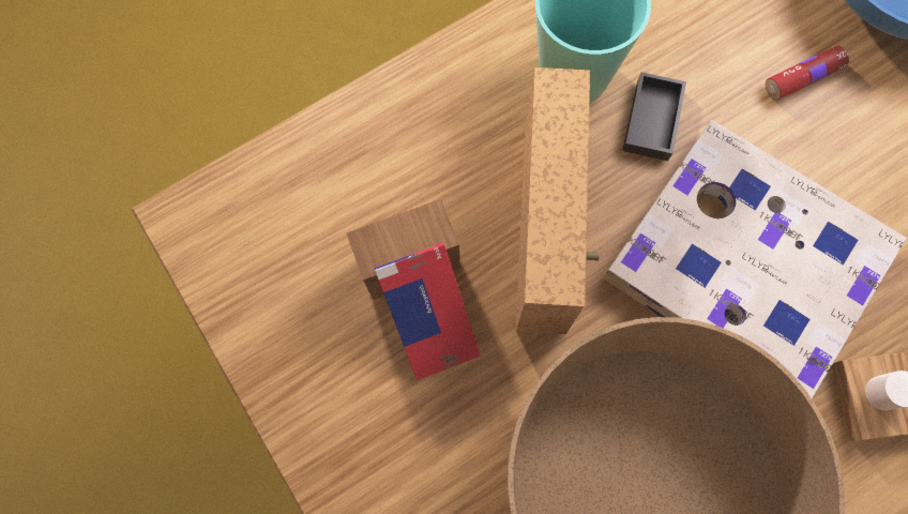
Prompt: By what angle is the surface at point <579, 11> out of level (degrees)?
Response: 83

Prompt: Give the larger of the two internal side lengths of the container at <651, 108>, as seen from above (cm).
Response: 6.3

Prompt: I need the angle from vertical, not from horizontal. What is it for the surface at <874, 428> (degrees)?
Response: 90

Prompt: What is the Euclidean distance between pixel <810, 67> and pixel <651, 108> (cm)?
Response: 13.8

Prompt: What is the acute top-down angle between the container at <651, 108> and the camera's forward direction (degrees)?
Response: 18

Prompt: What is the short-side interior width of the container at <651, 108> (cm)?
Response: 3.4

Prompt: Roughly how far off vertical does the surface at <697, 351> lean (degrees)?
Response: 6

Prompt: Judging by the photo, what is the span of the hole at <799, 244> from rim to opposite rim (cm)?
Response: 0.8

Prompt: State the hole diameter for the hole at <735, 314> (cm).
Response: 1.7

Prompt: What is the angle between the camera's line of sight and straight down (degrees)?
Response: 16

